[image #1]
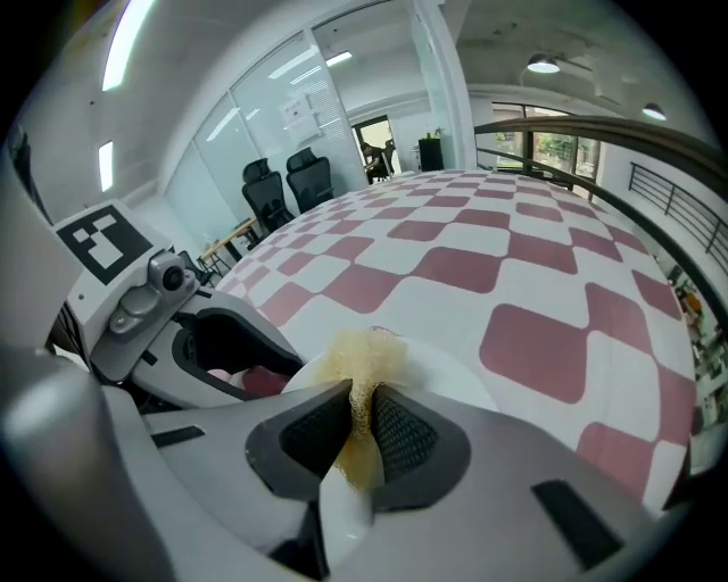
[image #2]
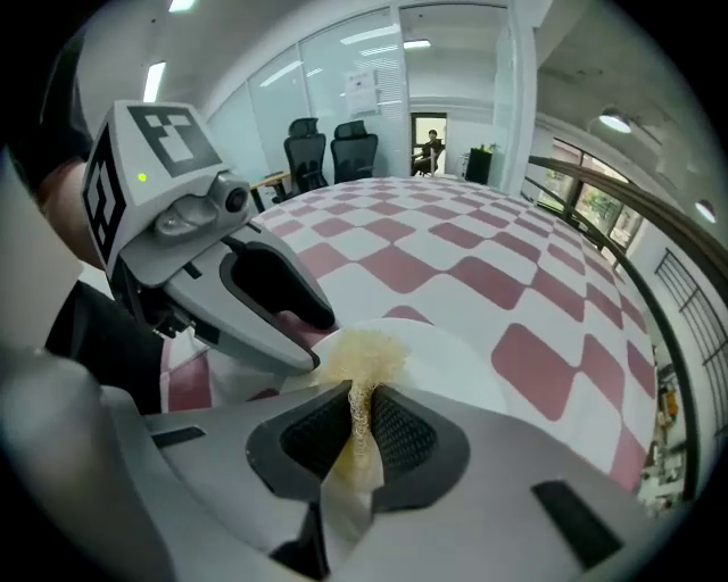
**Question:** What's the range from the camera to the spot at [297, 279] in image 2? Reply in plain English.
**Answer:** The distance from the camera to the spot at [297, 279] in image 2 is 136 mm.

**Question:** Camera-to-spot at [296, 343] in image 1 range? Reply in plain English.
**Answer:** The camera sees the spot at [296, 343] in image 1 at a depth of 166 mm.

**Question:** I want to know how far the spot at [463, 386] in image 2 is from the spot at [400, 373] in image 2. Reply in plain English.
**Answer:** As the crow flies, the spot at [463, 386] in image 2 to the spot at [400, 373] in image 2 is 47 mm.

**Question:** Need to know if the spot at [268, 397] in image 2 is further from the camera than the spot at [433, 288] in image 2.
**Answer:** no

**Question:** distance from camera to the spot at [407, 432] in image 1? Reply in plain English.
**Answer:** The distance from the camera to the spot at [407, 432] in image 1 comes out to 65 mm.

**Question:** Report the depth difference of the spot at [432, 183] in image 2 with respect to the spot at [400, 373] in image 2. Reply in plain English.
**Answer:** Along the optical axis, the spot at [432, 183] in image 2 is offset behind the spot at [400, 373] in image 2 by 422 mm.

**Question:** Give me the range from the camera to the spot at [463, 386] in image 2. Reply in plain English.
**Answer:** In camera coordinates, the spot at [463, 386] in image 2 has a depth of 101 mm.

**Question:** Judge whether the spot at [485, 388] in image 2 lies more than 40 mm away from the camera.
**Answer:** yes

